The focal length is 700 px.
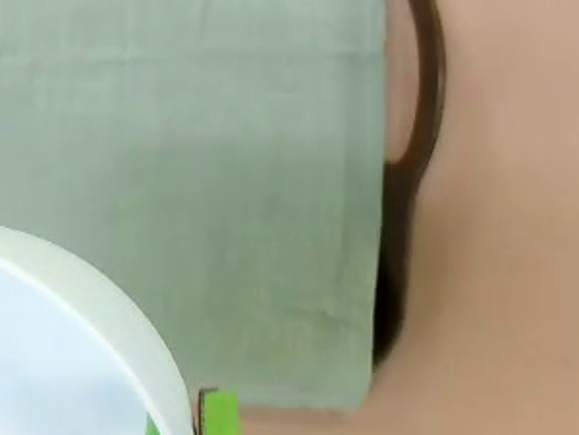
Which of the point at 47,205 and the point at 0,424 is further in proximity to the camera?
the point at 47,205

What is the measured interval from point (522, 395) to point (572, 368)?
0.103ft

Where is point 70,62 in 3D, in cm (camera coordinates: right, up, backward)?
(-10.8, 7.9, -33.4)

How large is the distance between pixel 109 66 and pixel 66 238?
0.299ft

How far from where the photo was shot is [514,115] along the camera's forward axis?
0.337 m

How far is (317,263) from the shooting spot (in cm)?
34.7

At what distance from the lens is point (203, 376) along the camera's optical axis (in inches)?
13.85

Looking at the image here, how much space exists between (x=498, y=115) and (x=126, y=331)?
26.4 centimetres

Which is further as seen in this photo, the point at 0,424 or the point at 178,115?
the point at 178,115

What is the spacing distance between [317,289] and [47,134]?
0.517 feet

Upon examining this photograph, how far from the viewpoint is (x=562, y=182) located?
341 millimetres

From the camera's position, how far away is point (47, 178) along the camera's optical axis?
0.344 m

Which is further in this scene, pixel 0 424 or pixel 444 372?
pixel 444 372

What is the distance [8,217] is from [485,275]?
0.249m

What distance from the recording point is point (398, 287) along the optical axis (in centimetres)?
34.0

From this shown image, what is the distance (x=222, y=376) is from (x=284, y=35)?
0.565ft

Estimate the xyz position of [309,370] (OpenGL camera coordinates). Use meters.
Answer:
(0.011, -0.077, -0.351)

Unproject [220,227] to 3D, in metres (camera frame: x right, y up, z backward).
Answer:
(-0.034, -0.005, -0.346)

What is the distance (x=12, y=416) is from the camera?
0.162 metres

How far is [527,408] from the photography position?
36.0 cm

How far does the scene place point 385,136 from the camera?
339 mm
